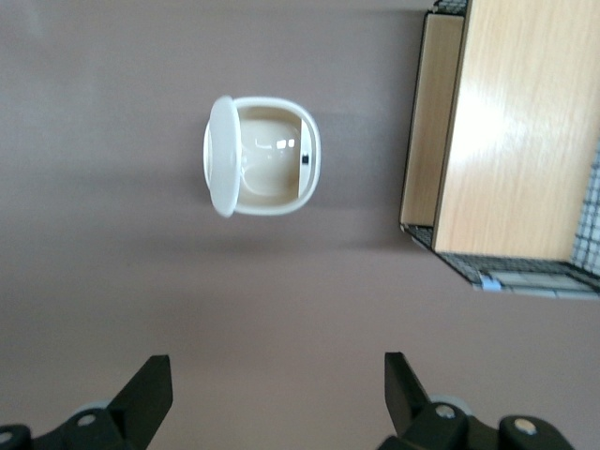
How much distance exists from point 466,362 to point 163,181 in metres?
0.58

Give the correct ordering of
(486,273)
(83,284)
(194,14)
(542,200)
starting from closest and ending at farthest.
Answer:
(486,273)
(542,200)
(194,14)
(83,284)

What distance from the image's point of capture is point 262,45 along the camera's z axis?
0.51 meters

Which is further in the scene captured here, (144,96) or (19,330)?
(19,330)

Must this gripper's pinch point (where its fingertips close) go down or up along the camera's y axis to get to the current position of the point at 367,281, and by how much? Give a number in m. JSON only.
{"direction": "down", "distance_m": 0.036}

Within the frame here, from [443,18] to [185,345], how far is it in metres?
0.63

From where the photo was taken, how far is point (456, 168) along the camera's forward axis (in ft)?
1.25

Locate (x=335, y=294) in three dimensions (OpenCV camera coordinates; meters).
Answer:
(0.050, 0.112, 0.584)

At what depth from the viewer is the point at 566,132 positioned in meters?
0.37

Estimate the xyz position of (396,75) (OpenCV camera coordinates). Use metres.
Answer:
(0.131, -0.215, 0.513)

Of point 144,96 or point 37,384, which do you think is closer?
point 144,96

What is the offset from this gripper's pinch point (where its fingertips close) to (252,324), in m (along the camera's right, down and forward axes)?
(-0.075, 0.110, 0.439)

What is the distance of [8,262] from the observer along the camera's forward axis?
0.57 metres

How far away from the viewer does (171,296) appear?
584mm

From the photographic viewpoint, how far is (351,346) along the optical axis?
1.977 ft

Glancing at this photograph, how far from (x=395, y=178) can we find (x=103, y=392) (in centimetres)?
60.8

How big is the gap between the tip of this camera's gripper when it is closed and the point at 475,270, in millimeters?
260

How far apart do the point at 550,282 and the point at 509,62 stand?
0.22m

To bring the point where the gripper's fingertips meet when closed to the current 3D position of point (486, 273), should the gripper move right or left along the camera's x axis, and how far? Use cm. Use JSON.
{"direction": "right", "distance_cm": 18.2}

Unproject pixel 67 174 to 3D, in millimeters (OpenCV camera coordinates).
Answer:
(-358, -77, 543)

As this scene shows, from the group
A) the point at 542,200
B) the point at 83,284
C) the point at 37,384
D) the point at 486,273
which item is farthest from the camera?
the point at 37,384

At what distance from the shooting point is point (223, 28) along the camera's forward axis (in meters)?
0.50

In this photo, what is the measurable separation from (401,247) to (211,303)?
31.8 centimetres

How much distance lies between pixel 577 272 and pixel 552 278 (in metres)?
0.05

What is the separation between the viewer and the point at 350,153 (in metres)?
0.54

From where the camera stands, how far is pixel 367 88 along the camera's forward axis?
1.697ft

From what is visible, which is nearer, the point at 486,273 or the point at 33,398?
the point at 486,273
